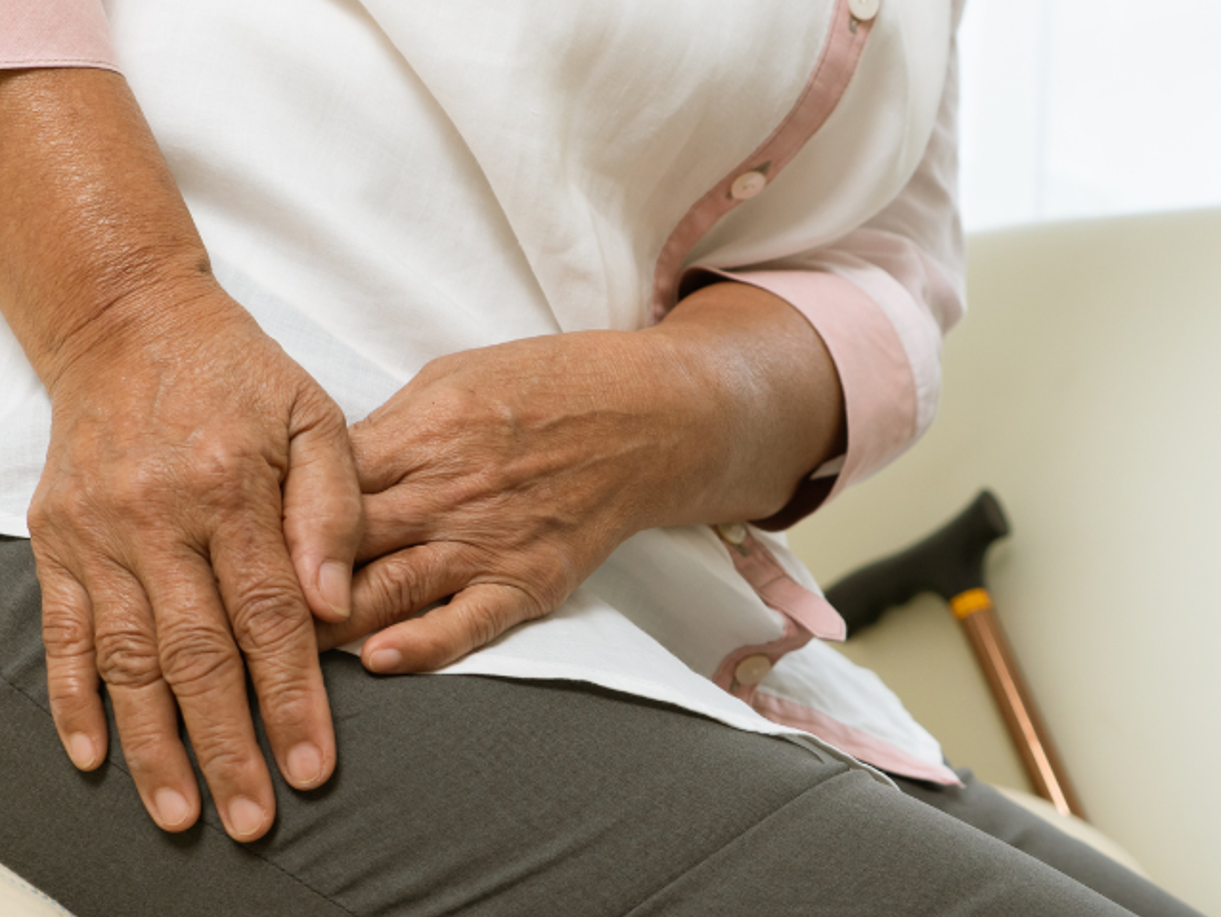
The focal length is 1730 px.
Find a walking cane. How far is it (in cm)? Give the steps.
Position in the image: (976, 621)
Endpoints: (915, 544), (1084, 816)
Apparent span = sqrt((1084 - 915)^2 + (816 - 544)^2) = 320 px
Actual span: about 14.0 cm
Depth = focal length * actual span / apparent span = 1730 * 14.0 / 320 = 75.7 cm
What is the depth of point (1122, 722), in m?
0.695
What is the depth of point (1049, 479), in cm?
76.0
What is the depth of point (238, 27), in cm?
39.2
